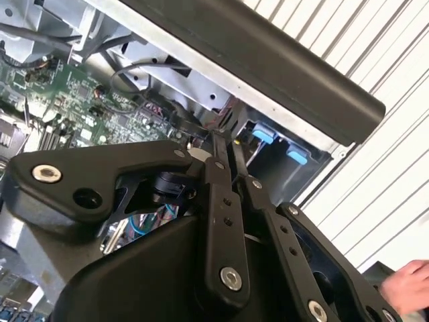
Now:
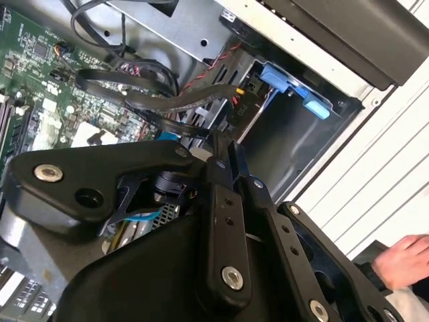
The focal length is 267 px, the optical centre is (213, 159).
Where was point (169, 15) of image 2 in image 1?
[186, 76]
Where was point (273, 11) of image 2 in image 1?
[259, 91]
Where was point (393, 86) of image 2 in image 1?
[354, 143]
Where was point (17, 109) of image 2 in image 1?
[61, 138]
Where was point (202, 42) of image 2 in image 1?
[211, 96]
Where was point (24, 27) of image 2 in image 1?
[72, 74]
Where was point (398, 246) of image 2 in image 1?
[404, 271]
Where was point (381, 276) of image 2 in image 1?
[389, 300]
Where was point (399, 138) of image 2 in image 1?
[393, 170]
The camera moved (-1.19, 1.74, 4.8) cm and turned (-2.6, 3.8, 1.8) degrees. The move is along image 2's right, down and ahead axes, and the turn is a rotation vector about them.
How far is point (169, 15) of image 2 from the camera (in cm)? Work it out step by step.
Match in image 1: (186, 76)
Lens distortion: small
With the camera's turn undone = (186, 76) rotated by (2.6, -3.8, -1.8) degrees = (165, 63)
Shift in y = 63 - 15 = 48 px
Pixels from centre = 63 - 159 = -96 px
Depth = (focal length · move down - pixels from centre · move ahead) / shift = (267 · 1.74 - (-96) · 4.8) / 48 = (464.58 - (-460.8)) / 48 = 925.38 / 48 = 19.3 cm
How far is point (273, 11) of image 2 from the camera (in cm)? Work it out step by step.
Match in image 1: (259, 91)
Lens distortion: small
With the camera's turn undone = (259, 91) rotated by (2.6, -3.8, -1.8) degrees = (239, 77)
Shift in y = 77 - 11 = 66 px
Pixels from centre = 77 - 159 = -82 px
Depth = (focal length · move down - pixels from centre · move ahead) / shift = (267 · 1.74 - (-82) · 4.8) / 66 = (464.58 - (-393.6)) / 66 = 858.18 / 66 = 13.0 cm
